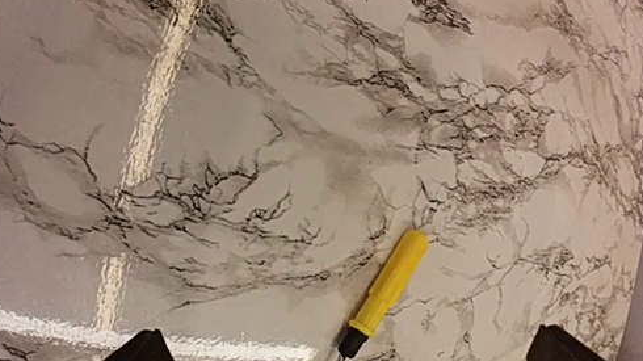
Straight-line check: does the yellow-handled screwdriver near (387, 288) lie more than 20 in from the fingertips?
No
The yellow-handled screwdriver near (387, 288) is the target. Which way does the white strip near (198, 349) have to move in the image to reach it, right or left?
Right
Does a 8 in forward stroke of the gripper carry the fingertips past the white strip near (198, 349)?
Yes
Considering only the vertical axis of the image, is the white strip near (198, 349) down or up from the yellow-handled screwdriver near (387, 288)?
Down
